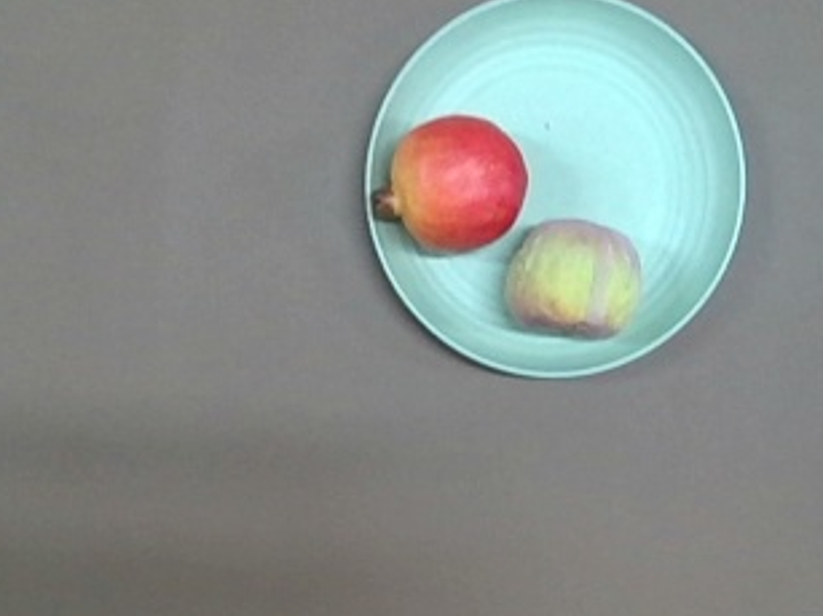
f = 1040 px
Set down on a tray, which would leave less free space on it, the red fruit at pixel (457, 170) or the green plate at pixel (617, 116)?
The green plate.

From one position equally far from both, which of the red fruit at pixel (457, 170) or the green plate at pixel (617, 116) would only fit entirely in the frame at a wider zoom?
The green plate.

